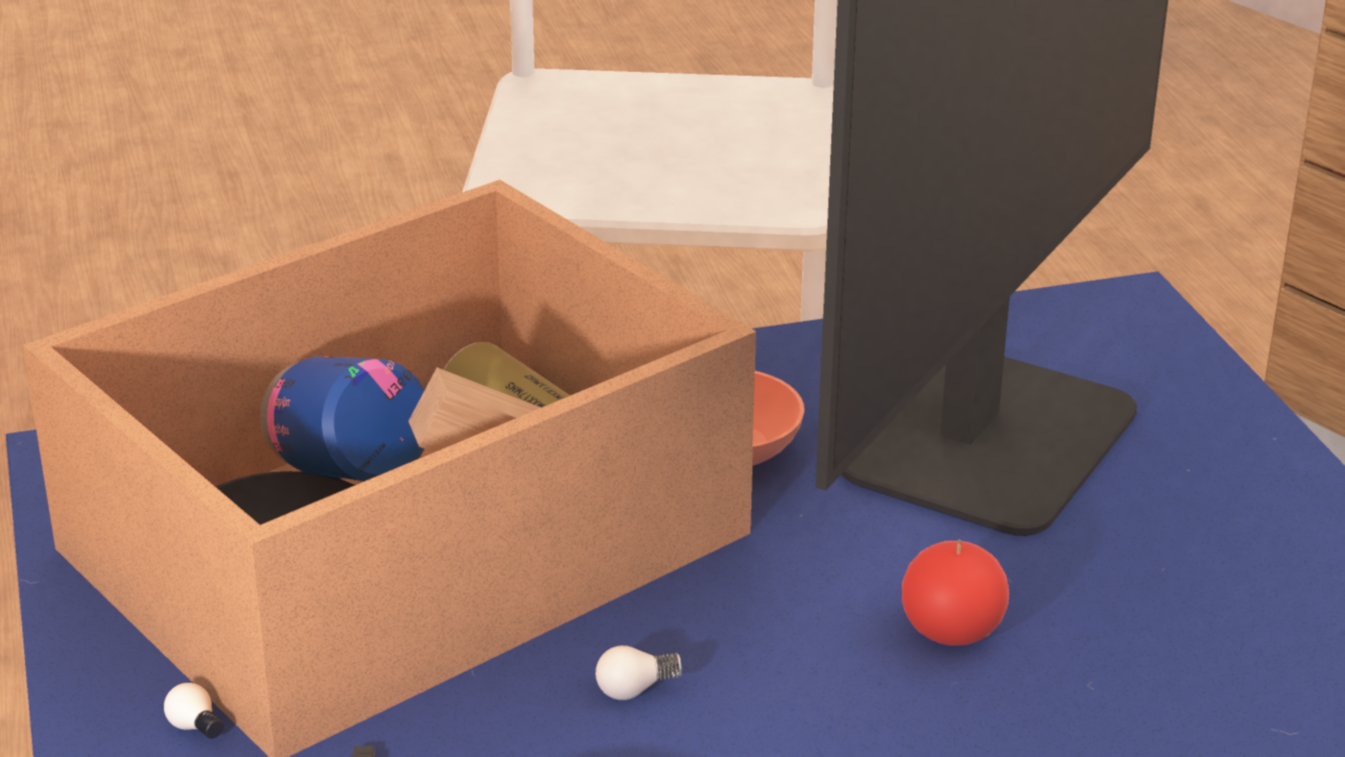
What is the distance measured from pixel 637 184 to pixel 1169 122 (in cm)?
152.4

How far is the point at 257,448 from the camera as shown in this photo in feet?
5.759

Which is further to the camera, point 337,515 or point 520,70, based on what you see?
point 520,70

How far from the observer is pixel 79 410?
1558mm

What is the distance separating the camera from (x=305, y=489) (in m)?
1.704

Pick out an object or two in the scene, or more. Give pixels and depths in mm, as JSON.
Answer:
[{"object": "jar", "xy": [342, 416], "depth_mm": 1608}, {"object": "bulb", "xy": [633, 671], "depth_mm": 1529}]

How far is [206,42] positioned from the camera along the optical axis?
165.96 inches

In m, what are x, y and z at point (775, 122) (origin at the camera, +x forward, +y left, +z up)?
(2.870, -0.126, 0.312)

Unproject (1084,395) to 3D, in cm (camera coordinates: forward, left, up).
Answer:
(185.8, -32.5, -1.3)

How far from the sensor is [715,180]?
273.5 cm

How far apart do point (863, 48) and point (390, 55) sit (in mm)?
2876

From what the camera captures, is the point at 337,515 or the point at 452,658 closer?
the point at 337,515

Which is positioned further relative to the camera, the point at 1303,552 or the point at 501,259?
the point at 501,259

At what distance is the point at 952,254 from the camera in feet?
5.307

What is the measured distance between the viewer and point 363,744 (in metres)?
1.508

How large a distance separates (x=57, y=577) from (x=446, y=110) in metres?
2.391

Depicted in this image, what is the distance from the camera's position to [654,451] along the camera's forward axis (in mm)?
1606

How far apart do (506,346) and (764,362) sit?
212 millimetres
